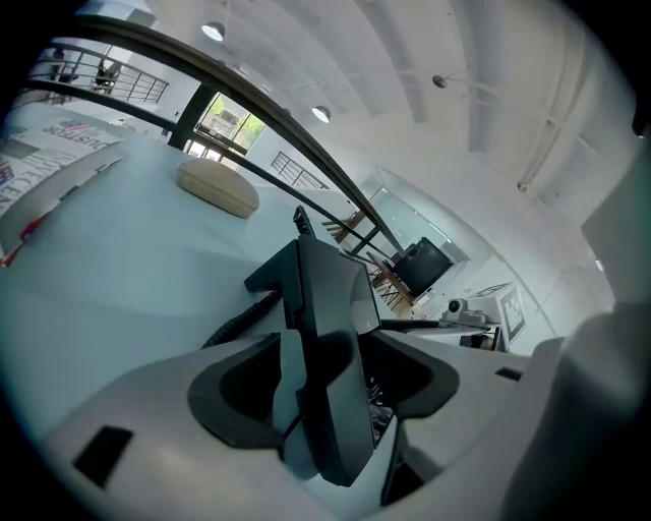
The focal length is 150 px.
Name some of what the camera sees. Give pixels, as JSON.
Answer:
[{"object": "telephone", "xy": [329, 346]}, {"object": "coiled cord", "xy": [239, 320]}]

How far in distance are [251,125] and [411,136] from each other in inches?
233.34

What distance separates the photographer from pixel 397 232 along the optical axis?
443.0cm

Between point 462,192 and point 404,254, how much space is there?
2128mm

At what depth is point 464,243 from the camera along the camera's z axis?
3.089 meters

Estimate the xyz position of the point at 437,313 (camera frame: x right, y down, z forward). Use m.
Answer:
(2.223, 1.110, 2.600)

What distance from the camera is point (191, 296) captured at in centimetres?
11.1

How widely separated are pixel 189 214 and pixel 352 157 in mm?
4479

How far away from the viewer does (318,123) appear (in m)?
4.686

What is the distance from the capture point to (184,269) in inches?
4.79

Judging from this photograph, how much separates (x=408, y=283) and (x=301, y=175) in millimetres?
5006

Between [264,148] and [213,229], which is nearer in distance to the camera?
[213,229]

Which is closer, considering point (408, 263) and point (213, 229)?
point (213, 229)

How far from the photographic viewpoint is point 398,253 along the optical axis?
1.587 m

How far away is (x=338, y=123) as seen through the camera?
4145 millimetres

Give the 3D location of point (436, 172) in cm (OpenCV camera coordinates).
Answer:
(215.5, -169.8, 240.8)

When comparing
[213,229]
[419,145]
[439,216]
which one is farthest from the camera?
[439,216]

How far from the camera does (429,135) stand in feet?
8.240
